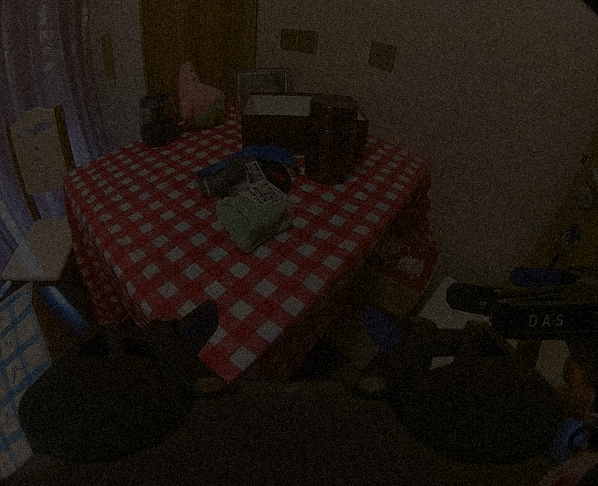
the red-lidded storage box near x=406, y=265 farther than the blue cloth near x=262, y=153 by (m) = 0.166
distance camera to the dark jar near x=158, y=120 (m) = 0.748
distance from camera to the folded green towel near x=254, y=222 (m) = 0.459
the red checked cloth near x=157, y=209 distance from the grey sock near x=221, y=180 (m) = 0.155
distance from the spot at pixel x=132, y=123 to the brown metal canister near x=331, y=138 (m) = 0.865
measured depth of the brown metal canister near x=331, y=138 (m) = 0.579
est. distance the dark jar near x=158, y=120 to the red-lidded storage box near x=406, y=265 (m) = 0.890
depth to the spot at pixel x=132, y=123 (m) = 0.942
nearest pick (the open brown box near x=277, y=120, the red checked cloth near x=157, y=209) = red checked cloth
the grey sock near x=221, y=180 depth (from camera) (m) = 0.568
